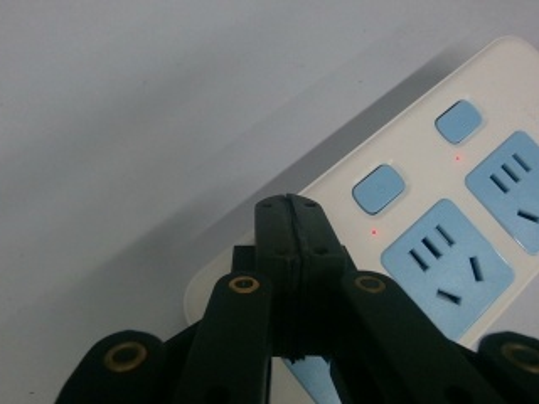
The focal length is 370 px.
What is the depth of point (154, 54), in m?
0.160
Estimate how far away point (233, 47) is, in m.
0.164
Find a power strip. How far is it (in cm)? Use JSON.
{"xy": [465, 192], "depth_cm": 12.5}
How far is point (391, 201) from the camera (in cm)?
12.2
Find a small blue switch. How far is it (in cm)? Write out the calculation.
Location: (381, 187)
Edge pixels: (367, 177), (390, 201)
Span in the image = √((390 - 367)² + (201 - 177)²) = 33 px
Physical span ≈ 1.1 cm
Distance = focal length × physical span / span in the image = 370 × 1.1 / 33 = 12.3 cm
